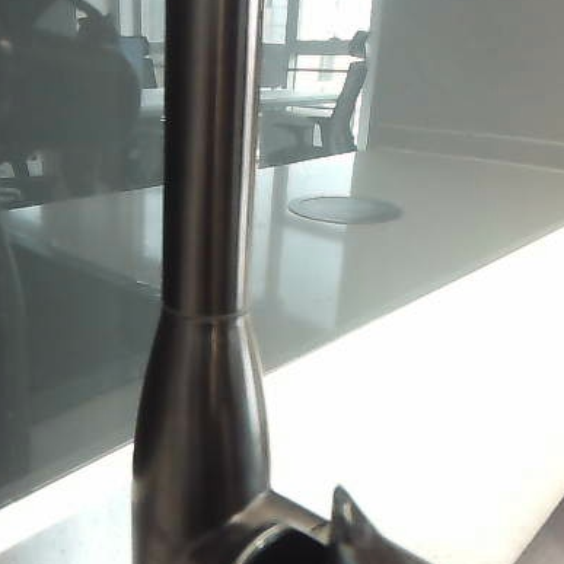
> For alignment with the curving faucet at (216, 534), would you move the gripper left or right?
right
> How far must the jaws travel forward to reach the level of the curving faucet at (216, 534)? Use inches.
2.2
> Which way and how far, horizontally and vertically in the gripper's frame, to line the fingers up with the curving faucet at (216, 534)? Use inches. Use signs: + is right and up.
(0.4, -3.0)
